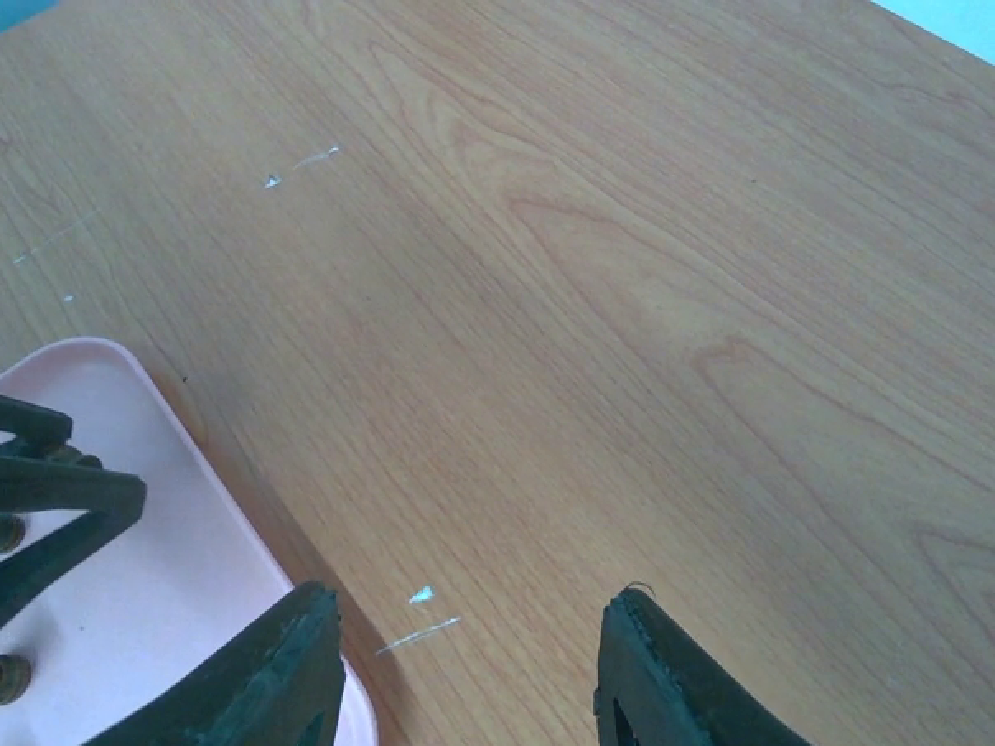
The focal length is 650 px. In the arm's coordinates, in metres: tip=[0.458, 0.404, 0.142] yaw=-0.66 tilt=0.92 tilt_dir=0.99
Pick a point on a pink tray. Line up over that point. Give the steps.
Pink tray: at (135, 616)
Spot straight below the gripper: (518, 675)
Error right in the picture ≈ -0.133 m
Error up in the picture ≈ 0.018 m
Picture right, in the arm's axes = (cos(yaw), sin(yaw)) = (cos(-0.66), sin(-0.66)) = (0.790, -0.613)
Picture up, in the arm's axes = (-sin(yaw), cos(yaw)) = (0.613, 0.790)
Move = error right × picture right + error up × picture up = -0.133 × (0.790, -0.613) + 0.018 × (0.613, 0.790) = (-0.094, 0.096) m
New position = tip + move = (0.458, 0.404) + (-0.094, 0.096) = (0.364, 0.500) m
Length of the move = √((-0.094)² + 0.096²) = 0.134 m
Lined up before moving (within 0.02 m)? 0.134 ≥ 0.02, so no
